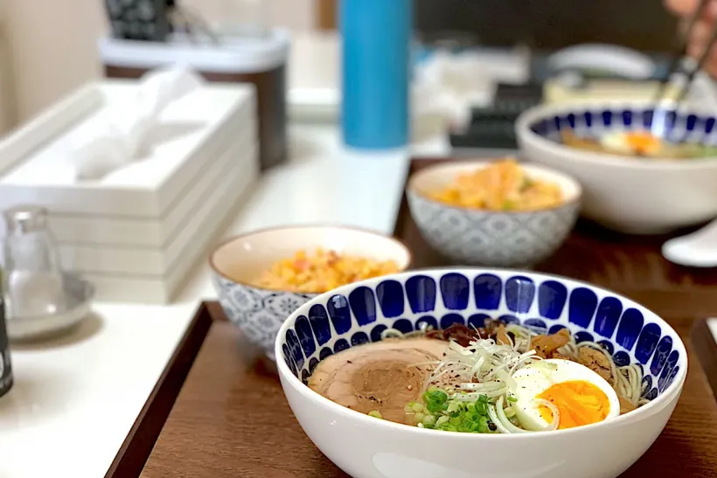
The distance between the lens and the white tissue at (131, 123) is 100.0 cm.
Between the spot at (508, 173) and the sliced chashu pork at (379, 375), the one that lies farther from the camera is the spot at (508, 173).
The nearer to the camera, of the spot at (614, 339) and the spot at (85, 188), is the spot at (614, 339).
